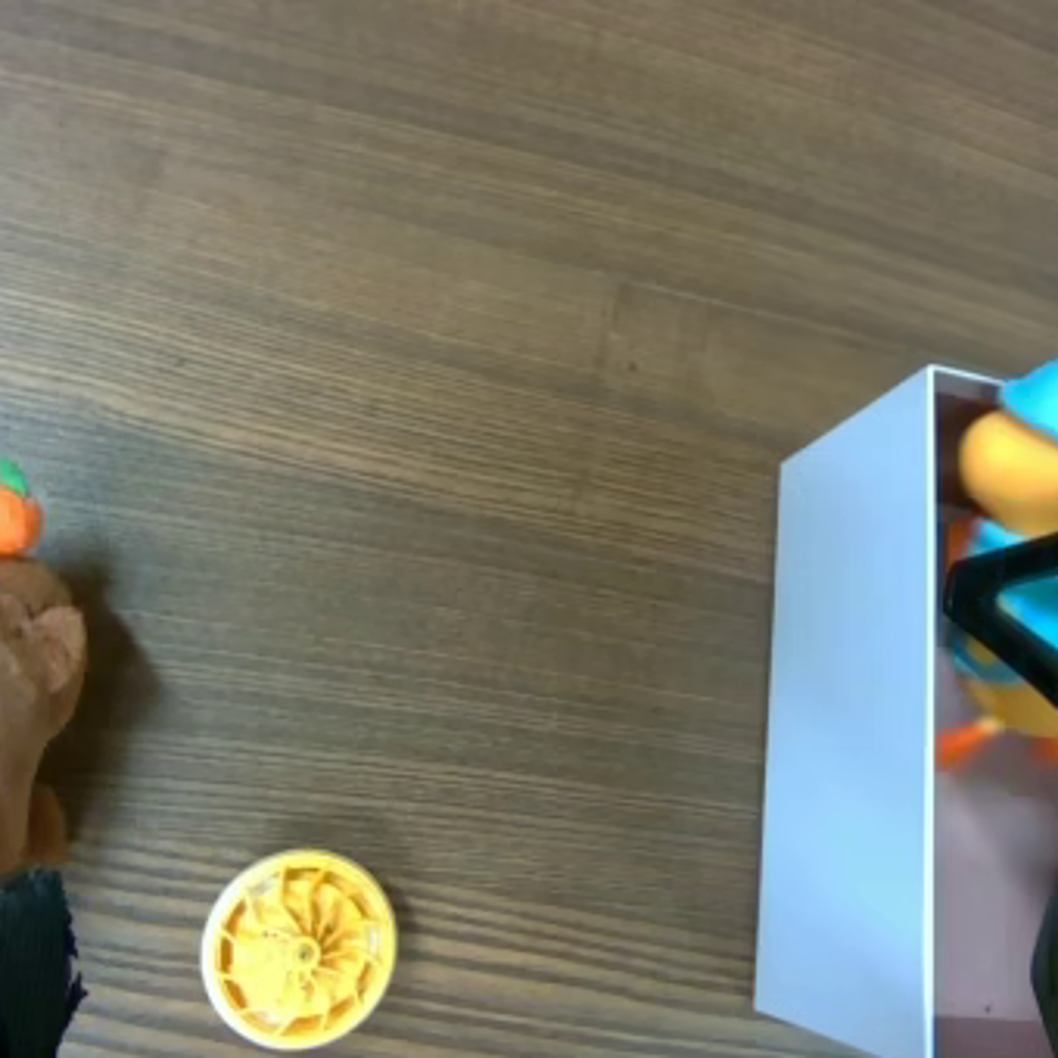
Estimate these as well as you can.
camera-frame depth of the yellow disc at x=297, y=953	27 cm
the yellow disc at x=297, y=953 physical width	5 cm
